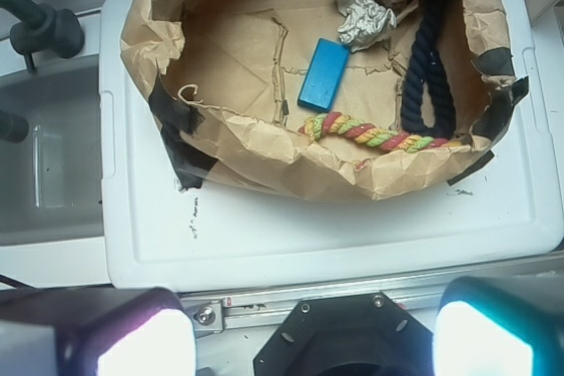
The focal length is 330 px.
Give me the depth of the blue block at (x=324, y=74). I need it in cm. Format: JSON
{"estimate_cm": 28.7}
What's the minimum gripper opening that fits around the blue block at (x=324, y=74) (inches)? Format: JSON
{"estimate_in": 1.2}
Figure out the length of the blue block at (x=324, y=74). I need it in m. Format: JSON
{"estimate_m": 0.064}
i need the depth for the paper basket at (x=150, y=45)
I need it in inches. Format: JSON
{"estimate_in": 7.9}
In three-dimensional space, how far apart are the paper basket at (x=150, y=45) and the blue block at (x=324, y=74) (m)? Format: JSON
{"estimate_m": 0.143}
